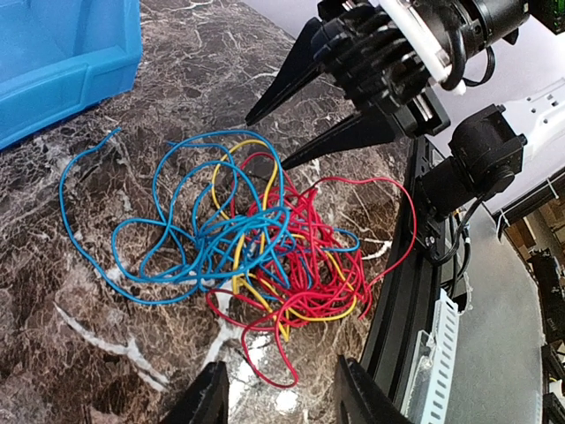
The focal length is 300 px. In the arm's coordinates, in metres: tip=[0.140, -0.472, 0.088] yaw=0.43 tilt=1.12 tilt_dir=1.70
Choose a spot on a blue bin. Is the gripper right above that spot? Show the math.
Blue bin: at (71, 52)
Spot straight below the gripper: (210, 382)
Gap right in the image ~ -0.160 m
Gap up in the image ~ 0.205 m
Image right, in the arm's axes = (cos(yaw), sin(yaw)) = (cos(0.43), sin(0.43)) = (0.909, 0.417)
Image up, in the arm's axes = (-sin(yaw), cos(yaw)) = (-0.417, 0.909)
Move = gap right * image right + gap up * image up = -0.160 * (0.909, 0.417) + 0.205 * (-0.417, 0.909) = (-0.231, 0.120) m
Target = tip + move = (0.140, -0.472) + (-0.231, 0.120) = (-0.091, -0.352) m
Length of the move = sqrt((-0.231)**2 + 0.120**2) = 0.260 m
Lined up (within 0.02 m)? 0.260 >= 0.02, so no
